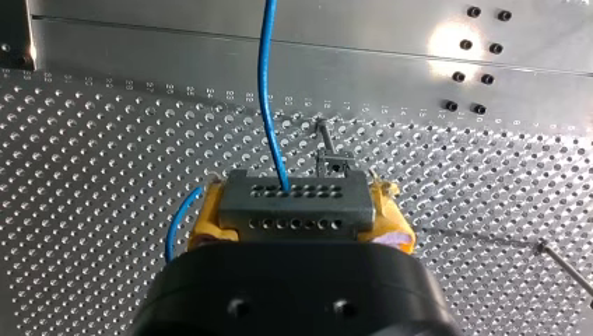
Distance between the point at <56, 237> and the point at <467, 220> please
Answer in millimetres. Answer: Just about 475 mm.
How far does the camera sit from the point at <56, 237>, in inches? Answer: It's 19.1 in away.
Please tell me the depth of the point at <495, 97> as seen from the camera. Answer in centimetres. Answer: Depth: 43.2 cm.
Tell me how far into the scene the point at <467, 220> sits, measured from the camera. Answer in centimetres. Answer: Depth: 48.5 cm.
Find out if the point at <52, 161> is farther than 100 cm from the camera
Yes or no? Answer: No.
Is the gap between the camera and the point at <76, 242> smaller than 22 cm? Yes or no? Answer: No.
